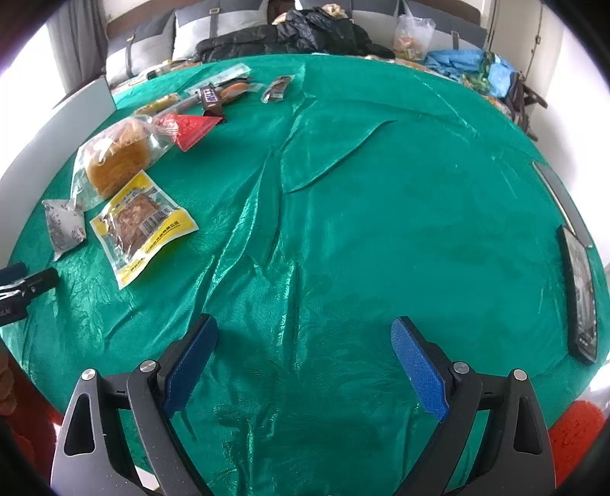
what is distance of the spot at pixel column 381, row 293 to the camera
Spell it out. -> Twelve centimetres
what is distance of the spot at pixel column 127, row 301 to the camera
Spell it out. -> Twelve centimetres
what is distance of the spot at pixel column 233, row 58 to the camera
Spell it out. -> Sixty-five centimetres
what is distance of the spot at pixel column 335, row 273 to the camera
Spell it out. -> Thirteen centimetres
